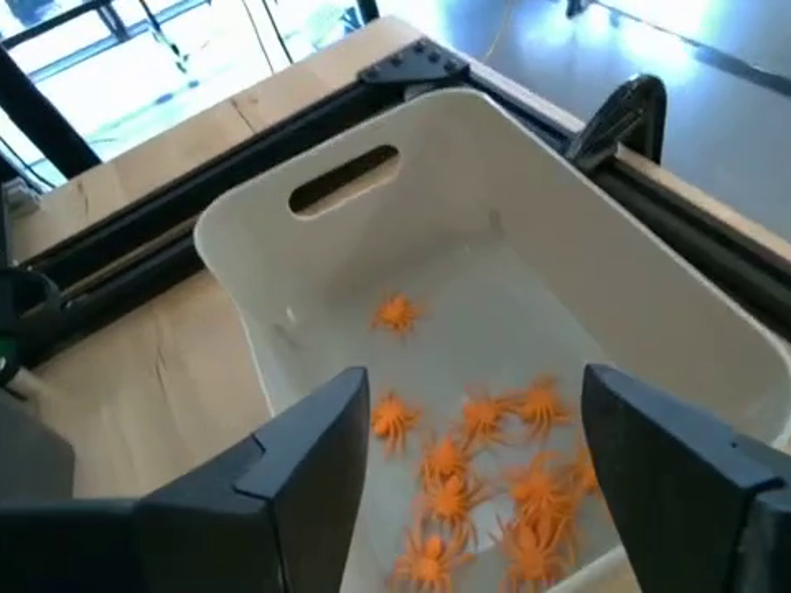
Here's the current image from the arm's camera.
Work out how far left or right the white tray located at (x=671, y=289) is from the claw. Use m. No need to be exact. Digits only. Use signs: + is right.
0.06
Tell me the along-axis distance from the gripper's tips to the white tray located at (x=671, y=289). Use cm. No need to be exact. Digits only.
6
